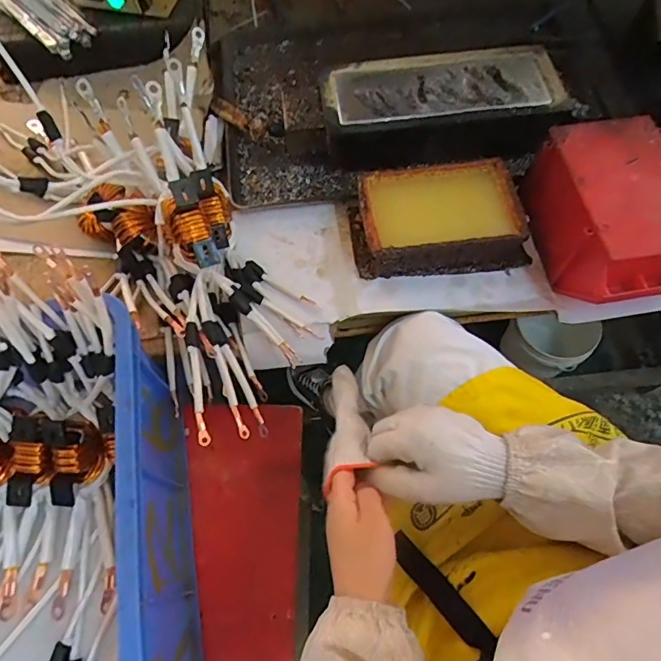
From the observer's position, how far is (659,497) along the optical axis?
0.37m

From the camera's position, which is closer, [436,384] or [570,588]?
[570,588]

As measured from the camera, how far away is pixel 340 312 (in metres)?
0.62

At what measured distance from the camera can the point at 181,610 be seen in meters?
0.52

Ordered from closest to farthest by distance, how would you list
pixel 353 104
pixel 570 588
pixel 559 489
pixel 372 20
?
pixel 570 588 < pixel 559 489 < pixel 353 104 < pixel 372 20

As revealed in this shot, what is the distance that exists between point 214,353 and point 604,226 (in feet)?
1.55

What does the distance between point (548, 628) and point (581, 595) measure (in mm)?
28

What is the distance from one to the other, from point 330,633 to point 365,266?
1.403 feet

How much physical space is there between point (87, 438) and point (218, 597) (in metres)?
0.24

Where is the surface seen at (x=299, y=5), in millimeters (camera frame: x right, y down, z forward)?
(-59, -630, 921)

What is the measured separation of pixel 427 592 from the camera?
0.43 metres

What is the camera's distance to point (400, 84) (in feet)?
2.21

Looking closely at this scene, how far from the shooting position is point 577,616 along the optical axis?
0.25 meters

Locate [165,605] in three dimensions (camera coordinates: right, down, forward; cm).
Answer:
(-16.6, 27.6, 47.8)

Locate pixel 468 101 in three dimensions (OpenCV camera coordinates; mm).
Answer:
(193, -320, 663)

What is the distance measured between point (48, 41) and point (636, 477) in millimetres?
989

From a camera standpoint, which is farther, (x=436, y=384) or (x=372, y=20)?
(x=372, y=20)

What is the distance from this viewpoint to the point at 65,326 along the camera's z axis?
0.51 meters

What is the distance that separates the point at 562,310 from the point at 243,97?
60.1cm

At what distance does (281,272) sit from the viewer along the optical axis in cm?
64.8

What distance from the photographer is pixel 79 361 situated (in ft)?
1.72

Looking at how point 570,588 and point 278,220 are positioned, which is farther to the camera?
point 278,220

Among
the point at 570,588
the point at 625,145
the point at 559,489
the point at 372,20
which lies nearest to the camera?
the point at 570,588
